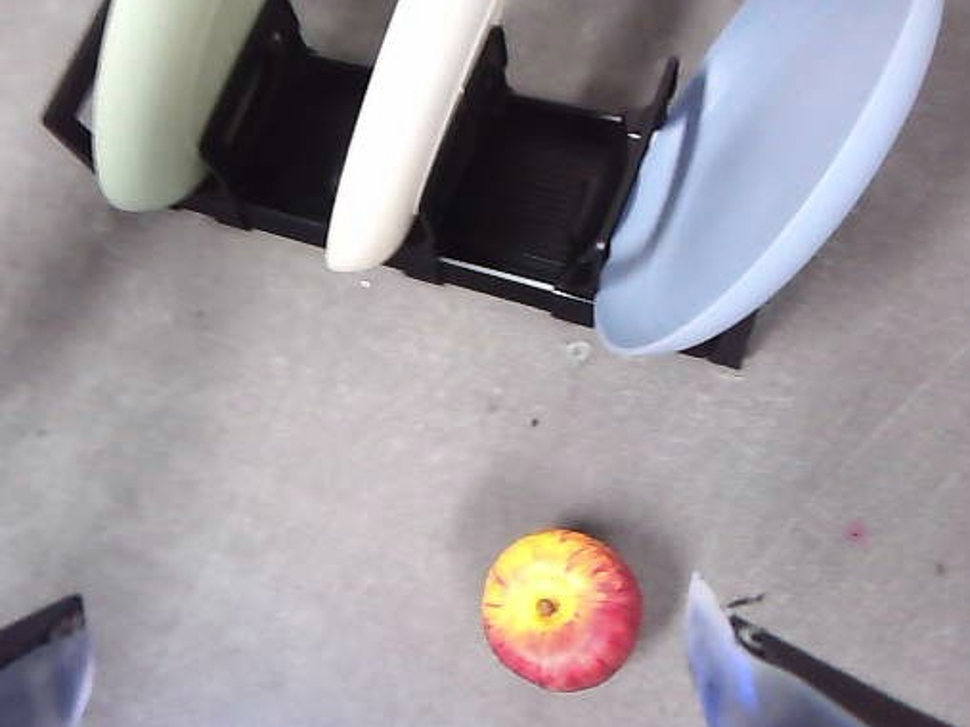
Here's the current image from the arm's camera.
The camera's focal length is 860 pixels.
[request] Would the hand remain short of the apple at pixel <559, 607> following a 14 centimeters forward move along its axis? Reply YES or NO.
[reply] YES
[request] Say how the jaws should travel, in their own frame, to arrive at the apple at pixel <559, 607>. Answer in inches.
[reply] Move 2.8 inches to the right, 4.8 inches down and 8.1 inches forward.
